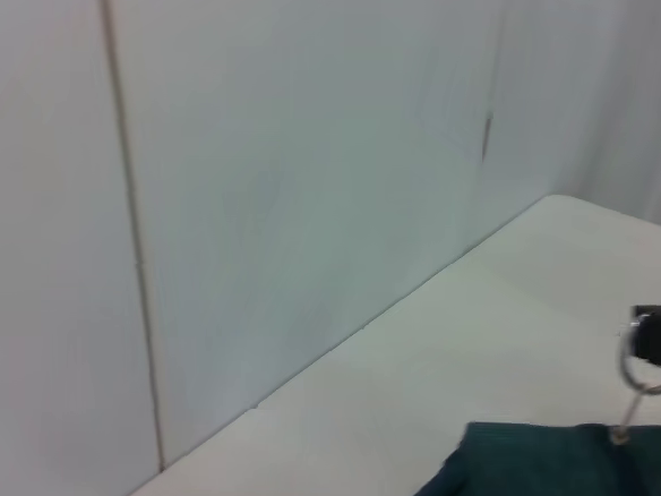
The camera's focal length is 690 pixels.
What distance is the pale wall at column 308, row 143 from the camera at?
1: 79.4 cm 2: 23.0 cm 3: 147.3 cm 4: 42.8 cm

4

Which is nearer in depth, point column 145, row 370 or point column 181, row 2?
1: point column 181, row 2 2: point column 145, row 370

1

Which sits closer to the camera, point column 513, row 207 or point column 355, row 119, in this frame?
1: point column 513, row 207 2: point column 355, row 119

2

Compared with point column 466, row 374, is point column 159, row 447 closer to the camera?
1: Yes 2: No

1

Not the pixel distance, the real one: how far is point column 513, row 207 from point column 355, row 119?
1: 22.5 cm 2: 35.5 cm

2

